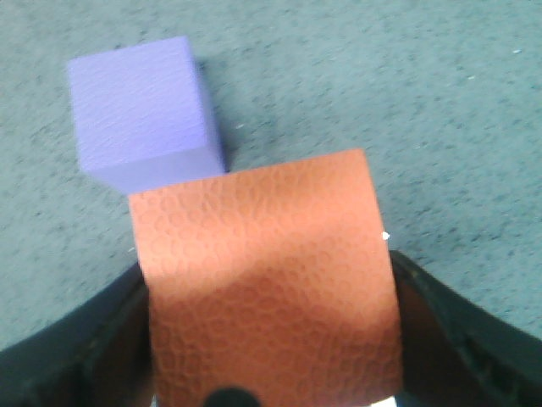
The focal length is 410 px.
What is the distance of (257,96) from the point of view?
0.26m

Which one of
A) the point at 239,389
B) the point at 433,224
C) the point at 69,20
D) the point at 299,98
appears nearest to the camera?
the point at 239,389

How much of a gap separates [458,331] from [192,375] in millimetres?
55

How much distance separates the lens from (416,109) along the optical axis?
0.835ft

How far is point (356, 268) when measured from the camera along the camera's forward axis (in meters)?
0.10

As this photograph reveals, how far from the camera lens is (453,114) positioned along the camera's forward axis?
0.829 feet

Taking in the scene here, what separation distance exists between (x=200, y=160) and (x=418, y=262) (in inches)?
5.21

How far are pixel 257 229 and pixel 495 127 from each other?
0.687 feet

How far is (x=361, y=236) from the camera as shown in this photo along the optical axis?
99 mm

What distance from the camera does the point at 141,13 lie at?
0.912ft

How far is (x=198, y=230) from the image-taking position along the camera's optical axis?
0.10 meters

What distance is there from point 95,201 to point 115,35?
0.11 meters

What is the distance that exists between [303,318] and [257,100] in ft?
0.61

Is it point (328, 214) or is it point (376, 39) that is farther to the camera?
point (376, 39)

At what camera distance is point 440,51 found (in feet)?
0.86

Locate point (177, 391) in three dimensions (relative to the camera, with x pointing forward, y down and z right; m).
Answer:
(0.090, 0.044, -0.020)

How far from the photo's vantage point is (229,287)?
94 millimetres

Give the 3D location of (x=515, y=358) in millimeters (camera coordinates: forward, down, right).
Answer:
(65, 27, 38)

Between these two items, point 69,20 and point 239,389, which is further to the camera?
point 69,20

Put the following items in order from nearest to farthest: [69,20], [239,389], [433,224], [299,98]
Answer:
[239,389]
[433,224]
[299,98]
[69,20]

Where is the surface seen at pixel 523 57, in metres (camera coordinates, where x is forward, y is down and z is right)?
(0.259, -0.079, 0.156)

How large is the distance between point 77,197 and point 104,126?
76 millimetres

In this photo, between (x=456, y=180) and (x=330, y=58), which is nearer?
(x=456, y=180)
